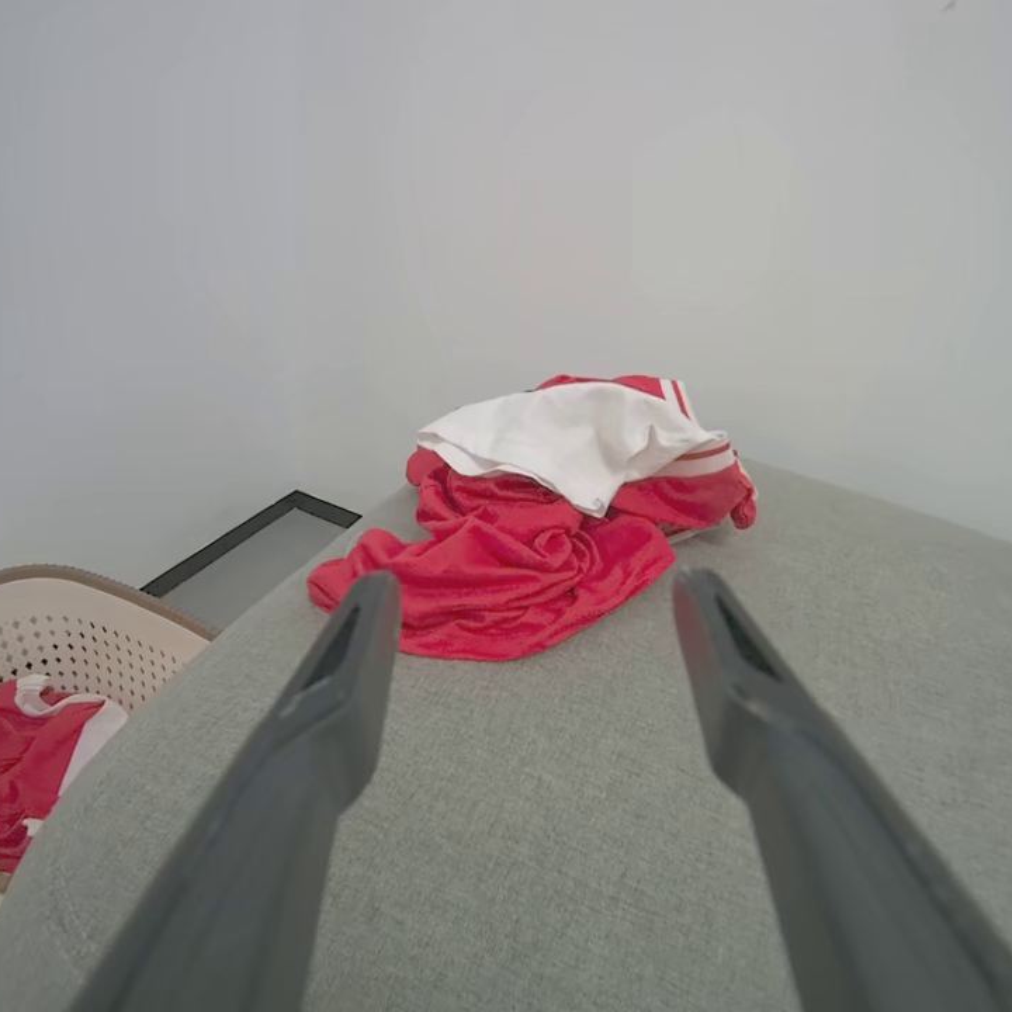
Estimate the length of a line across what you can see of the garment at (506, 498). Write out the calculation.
Actual span ≈ 12.2 cm
Edges: (464, 430), (585, 626)
Apparent span = √((585 − 464)² + (626 − 430)²) = 230 px
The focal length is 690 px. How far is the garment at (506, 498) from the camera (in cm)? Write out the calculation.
Depth = focal length × actual span / apparent span = 690 × 12.2 / 230 = 36.6 cm
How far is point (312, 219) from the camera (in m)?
0.79
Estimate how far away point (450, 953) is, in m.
0.23
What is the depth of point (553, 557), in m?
0.35
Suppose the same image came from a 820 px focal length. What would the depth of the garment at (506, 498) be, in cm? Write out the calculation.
Depth = focal length × actual span / apparent span = 820 × 12.2 / 230 = 43.5 cm
